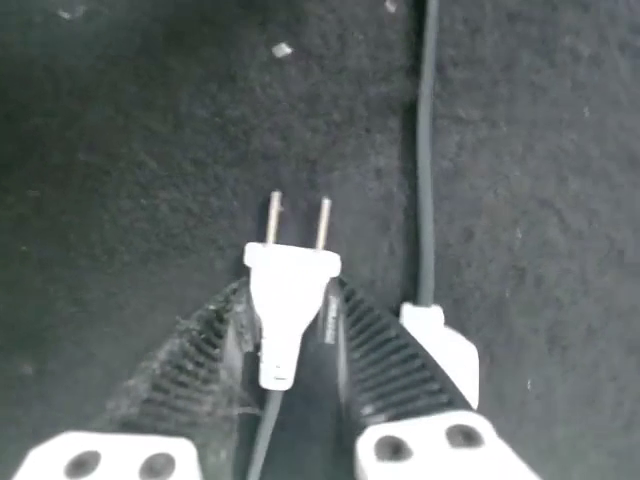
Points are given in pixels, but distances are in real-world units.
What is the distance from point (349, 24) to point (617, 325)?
0.12 meters

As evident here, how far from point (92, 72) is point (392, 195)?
8.0 centimetres

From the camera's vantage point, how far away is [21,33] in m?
0.10

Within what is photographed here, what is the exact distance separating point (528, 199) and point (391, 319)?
0.193 ft

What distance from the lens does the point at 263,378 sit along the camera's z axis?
0.389ft

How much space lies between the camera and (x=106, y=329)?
4.68 inches

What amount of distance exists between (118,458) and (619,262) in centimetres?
14.5

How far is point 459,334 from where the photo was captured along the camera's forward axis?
13.4 centimetres

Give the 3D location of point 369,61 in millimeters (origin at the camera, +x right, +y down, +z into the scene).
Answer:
(14, -43, 115)

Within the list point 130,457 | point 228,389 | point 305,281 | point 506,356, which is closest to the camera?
point 130,457

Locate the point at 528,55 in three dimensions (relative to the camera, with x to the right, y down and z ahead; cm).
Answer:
(5.7, -4.7, 12.1)

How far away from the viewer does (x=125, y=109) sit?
0.11 m

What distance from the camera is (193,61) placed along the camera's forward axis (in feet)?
0.36

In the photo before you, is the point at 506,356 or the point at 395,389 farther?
the point at 506,356

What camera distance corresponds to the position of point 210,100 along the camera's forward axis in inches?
4.37

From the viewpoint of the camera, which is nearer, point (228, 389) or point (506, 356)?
point (228, 389)

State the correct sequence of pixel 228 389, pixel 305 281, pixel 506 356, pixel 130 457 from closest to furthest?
pixel 130 457 < pixel 228 389 < pixel 305 281 < pixel 506 356

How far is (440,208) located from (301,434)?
0.08 metres

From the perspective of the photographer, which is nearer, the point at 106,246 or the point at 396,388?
the point at 396,388

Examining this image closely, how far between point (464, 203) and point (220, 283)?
2.80 inches

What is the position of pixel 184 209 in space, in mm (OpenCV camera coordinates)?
(-33, -6, 116)

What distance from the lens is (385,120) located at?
0.12 meters

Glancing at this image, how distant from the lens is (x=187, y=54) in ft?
0.35
